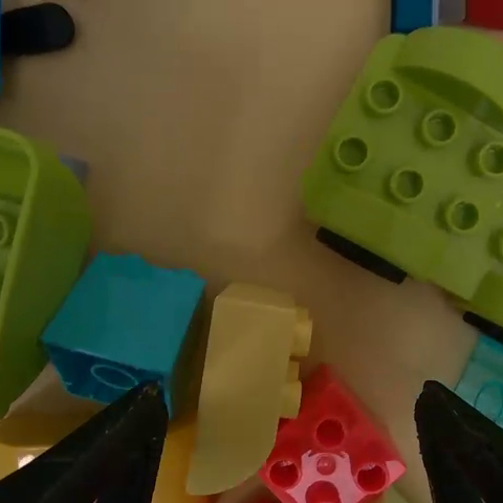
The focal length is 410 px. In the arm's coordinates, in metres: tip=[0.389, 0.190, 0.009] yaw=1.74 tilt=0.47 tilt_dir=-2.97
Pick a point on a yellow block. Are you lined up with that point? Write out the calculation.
Yellow block: at (241, 387)
Going straight down, the gripper lands at: (288, 398)
Offset right in the image: about -0.011 m
Offset up in the image: about 0.003 m
Image right, in the arm's axes = (cos(yaw), sin(yaw)) = (cos(1.74), sin(1.74)) = (-0.168, 0.986)
Image up, in the arm's axes = (-sin(yaw), cos(yaw)) = (-0.986, -0.168)
Move = offset right * image right + offset up * image up = -0.011 * (-0.168, 0.986) + 0.003 * (-0.986, -0.168) = (-0.001, -0.011) m
New position = tip + move = (0.389, 0.190) + (-0.001, -0.011) = (0.388, 0.179) m
Length of the move = sqrt((-0.001)^2 + (-0.011)^2) = 0.011 m
Lined up (within 0.02 m)? 0.011 < 0.02, so yes
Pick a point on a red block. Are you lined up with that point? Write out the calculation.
Red block: at (331, 445)
Going straight down, the gripper lands at: (288, 398)
Offset right in the image: about 0.011 m
Offset up in the image: about -0.016 m
Image right, in the arm's axes = (cos(yaw), sin(yaw)) = (cos(1.74), sin(1.74)) = (-0.168, 0.986)
Image up, in the arm's axes = (-sin(yaw), cos(yaw)) = (-0.986, -0.168)
Move = offset right * image right + offset up * image up = 0.011 * (-0.168, 0.986) + (-0.016) * (-0.986, -0.168) = (0.014, 0.014) m
New position = tip + move = (0.389, 0.190) + (0.014, 0.014) = (0.403, 0.204) m
Length of the move = sqrt(0.014^2 + 0.014^2) = 0.01980 m
Lined up (within 0.02 m)? 0.01980 < 0.02, so yes
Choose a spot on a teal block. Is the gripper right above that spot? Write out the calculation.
Teal block: at (125, 320)
Going straight down, the gripper lands at: (288, 398)
Offset right in the image: about -0.043 m
Offset up in the image: about 0.017 m
Image right, in the arm's axes = (cos(yaw), sin(yaw)) = (cos(1.74), sin(1.74)) = (-0.168, 0.986)
Image up, in the arm's axes = (-sin(yaw), cos(yaw)) = (-0.986, -0.168)
Move = offset right * image right + offset up * image up = -0.043 * (-0.168, 0.986) + 0.017 * (-0.986, -0.168) = (-0.010, -0.045) m
New position = tip + move = (0.389, 0.190) + (-0.010, -0.045) = (0.379, 0.145) m
Length of the move = sqrt((-0.010)^2 + (-0.045)^2) = 0.046 m
Lined up (within 0.02 m)? 0.046 >= 0.02, so no
